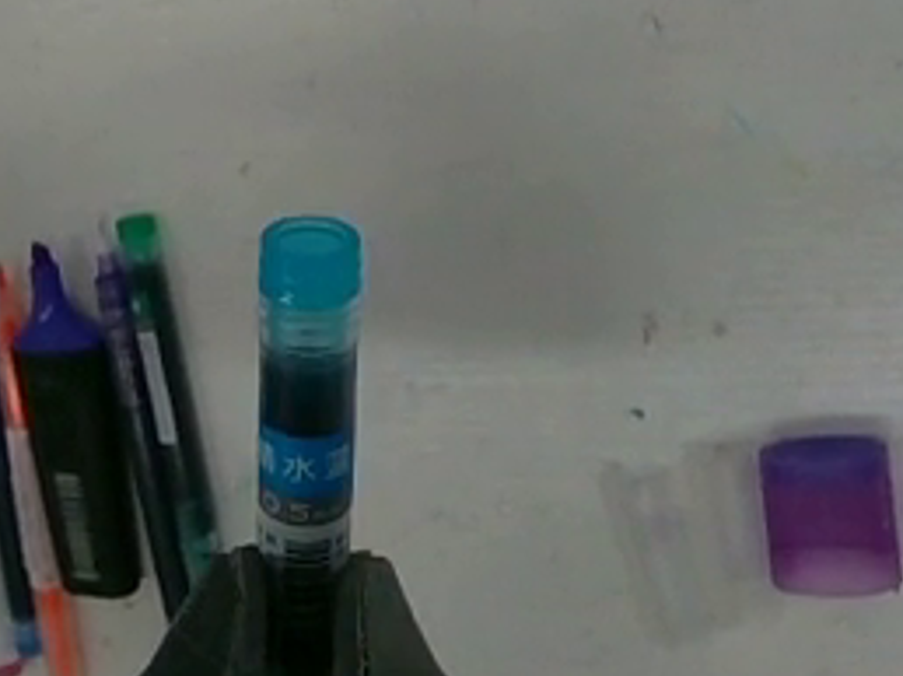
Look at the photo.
(1) 6 cm of clearance, enough for the purple cap at (827, 485)?
Solution: yes
(2) Between the green pen and the purple cap at (827, 485), what's closest to the camera?
Solution: purple cap
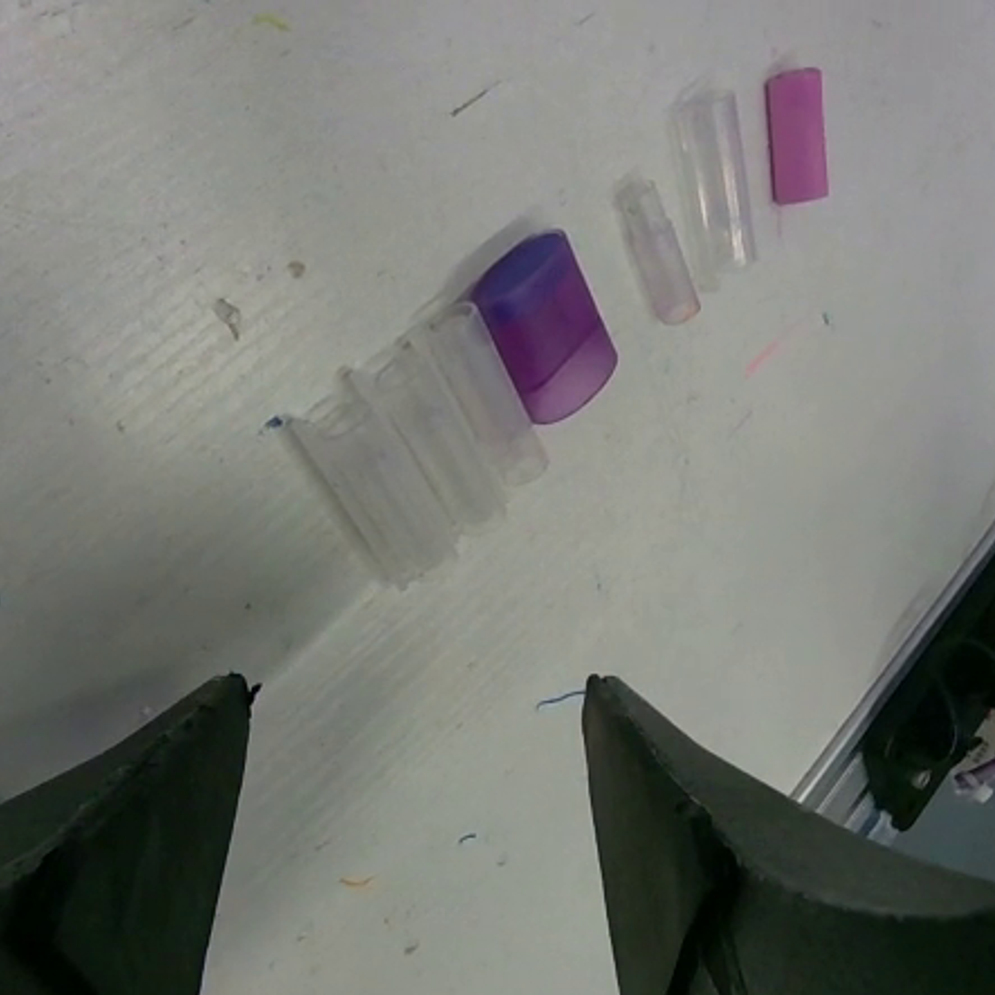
(3) Between the purple cap at (535, 302) and the pink cap at (793, 90), what's closest to the camera?
Solution: purple cap
